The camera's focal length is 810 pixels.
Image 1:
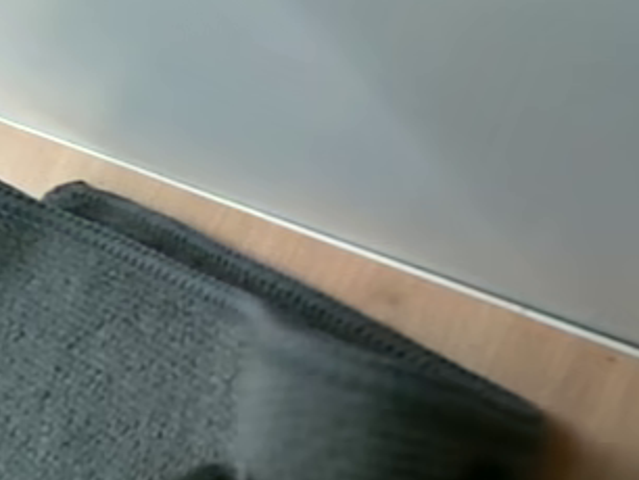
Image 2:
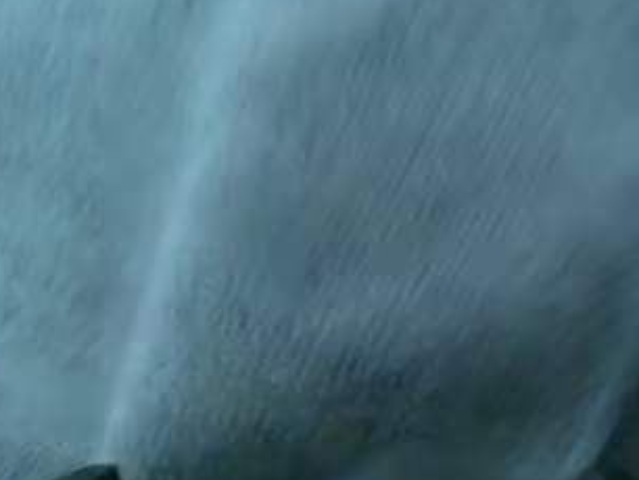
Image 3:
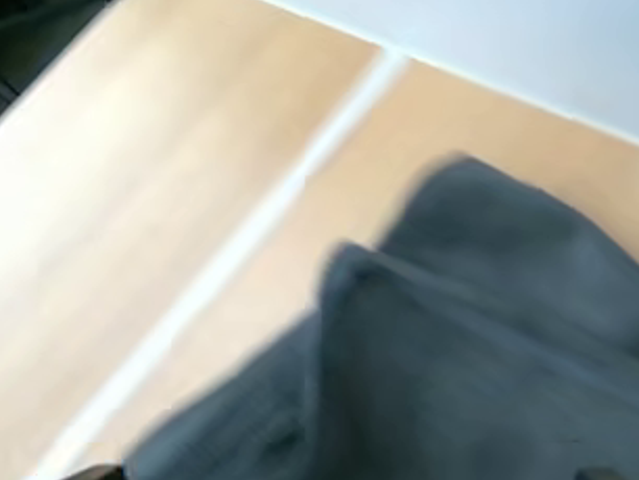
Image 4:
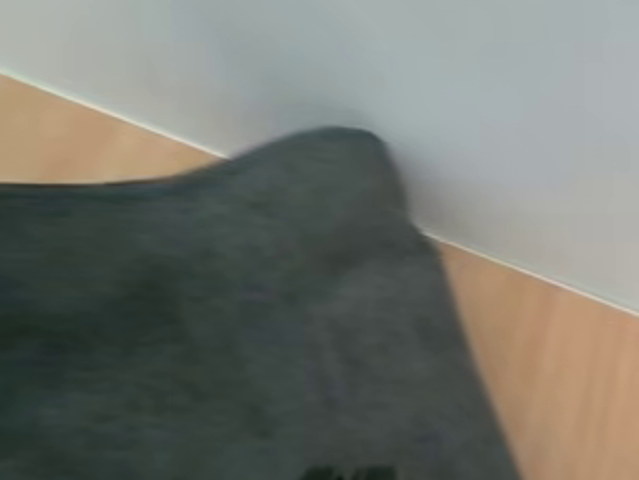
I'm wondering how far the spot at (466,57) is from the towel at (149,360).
13.1 cm
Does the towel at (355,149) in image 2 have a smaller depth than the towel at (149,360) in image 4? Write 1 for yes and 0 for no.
1
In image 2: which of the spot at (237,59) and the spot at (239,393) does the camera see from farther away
the spot at (237,59)
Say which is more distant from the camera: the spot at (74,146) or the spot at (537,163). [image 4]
the spot at (74,146)
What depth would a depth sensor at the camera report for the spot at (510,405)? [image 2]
13.7 cm
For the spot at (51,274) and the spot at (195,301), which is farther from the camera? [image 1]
the spot at (51,274)
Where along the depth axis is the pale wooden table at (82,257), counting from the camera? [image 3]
39.6 cm
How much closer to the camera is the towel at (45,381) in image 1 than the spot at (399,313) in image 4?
8.1 cm
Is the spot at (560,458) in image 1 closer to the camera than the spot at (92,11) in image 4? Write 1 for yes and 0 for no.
1
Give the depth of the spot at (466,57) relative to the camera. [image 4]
24.1 cm
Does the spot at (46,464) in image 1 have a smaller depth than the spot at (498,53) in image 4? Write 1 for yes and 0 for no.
1
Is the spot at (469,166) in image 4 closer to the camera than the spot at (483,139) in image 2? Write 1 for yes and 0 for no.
0
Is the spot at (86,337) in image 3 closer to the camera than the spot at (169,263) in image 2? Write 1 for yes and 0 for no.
0
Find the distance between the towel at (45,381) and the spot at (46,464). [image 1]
1.8 cm
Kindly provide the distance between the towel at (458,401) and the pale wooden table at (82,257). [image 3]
21.0 cm
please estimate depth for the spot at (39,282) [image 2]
19.5 cm
